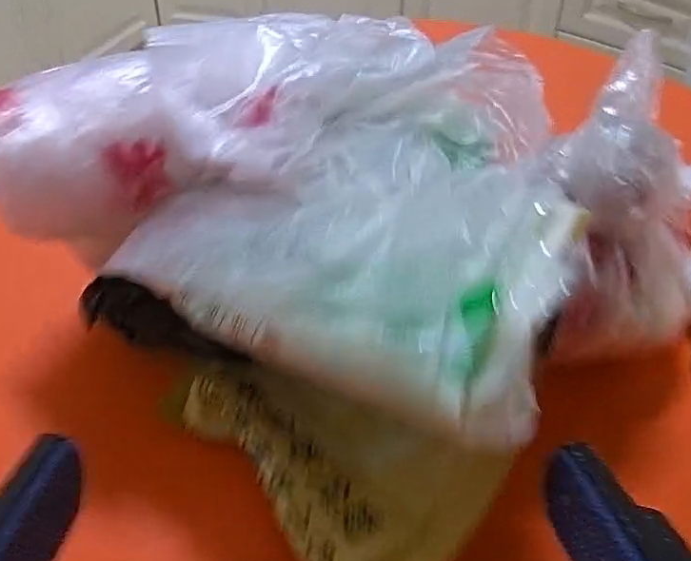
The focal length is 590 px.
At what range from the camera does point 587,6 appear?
1.386 meters

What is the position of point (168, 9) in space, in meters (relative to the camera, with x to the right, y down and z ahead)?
(-0.613, -0.959, 1.866)

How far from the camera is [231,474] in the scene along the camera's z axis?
0.698 ft

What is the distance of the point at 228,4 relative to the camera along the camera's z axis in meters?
1.791

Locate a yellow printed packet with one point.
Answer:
(359, 500)

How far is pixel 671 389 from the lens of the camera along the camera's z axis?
0.238 metres

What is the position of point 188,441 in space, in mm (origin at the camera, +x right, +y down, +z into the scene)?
(-61, 64, 221)

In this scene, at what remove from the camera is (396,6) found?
161.6cm

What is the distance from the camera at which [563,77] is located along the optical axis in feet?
1.375

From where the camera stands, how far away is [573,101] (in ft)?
1.298

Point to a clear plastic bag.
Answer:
(310, 196)

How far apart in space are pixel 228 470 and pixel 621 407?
165 mm

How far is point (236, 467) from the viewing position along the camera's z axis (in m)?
0.214
